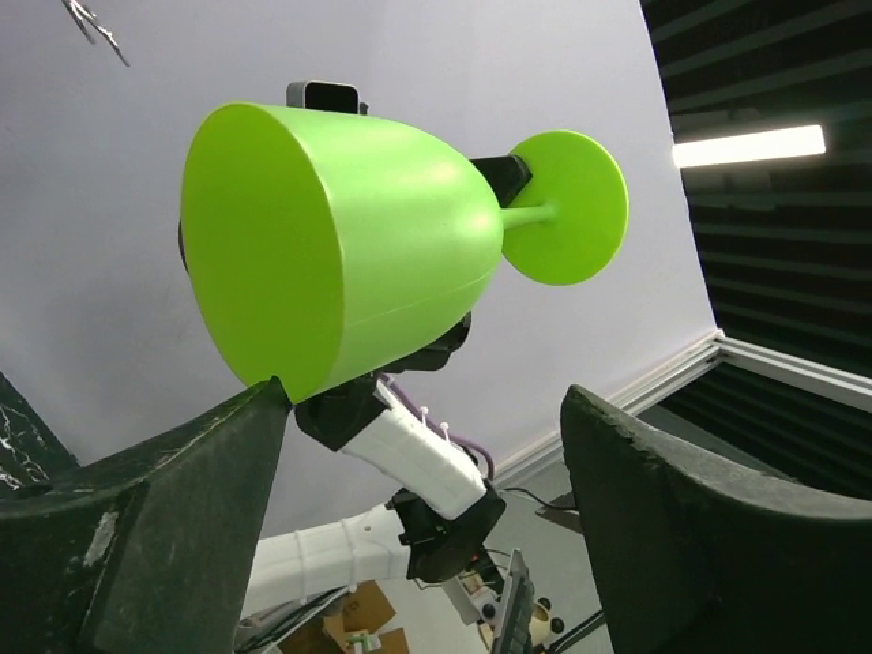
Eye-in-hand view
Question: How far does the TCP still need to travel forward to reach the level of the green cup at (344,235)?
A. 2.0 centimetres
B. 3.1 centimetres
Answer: B

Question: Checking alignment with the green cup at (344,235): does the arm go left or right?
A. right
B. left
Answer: B

